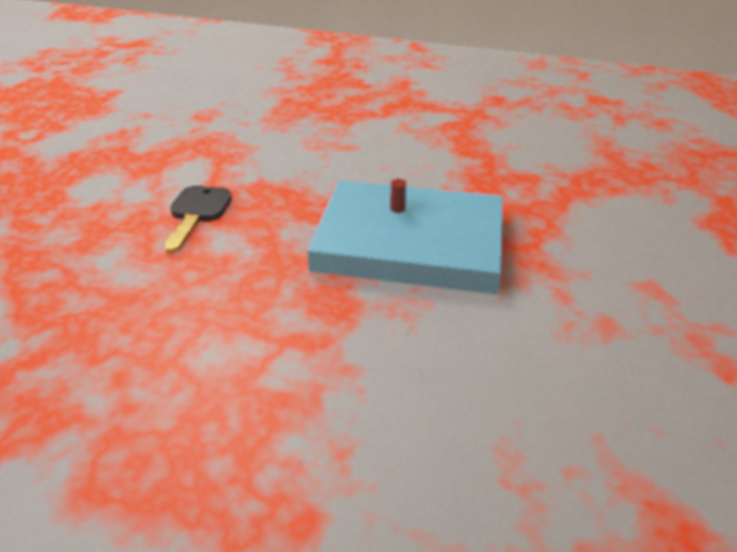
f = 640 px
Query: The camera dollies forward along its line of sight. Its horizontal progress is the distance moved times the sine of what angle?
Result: 51 deg
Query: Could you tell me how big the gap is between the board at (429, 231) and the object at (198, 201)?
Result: 51 mm
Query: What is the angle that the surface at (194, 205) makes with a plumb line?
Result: 89 deg
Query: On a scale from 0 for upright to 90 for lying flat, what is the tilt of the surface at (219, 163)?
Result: 90 deg
